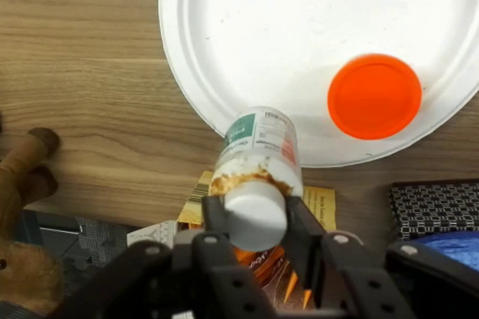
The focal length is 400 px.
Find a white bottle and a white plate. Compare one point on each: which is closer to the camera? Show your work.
White bottle: at (257, 176), depth: about 16.7 cm
White plate: at (264, 30), depth: about 28.8 cm
Comparison: 16.7 < 28.8
Closer to the camera: white bottle
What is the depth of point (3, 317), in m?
0.527
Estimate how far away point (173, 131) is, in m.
0.351
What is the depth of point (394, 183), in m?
0.308
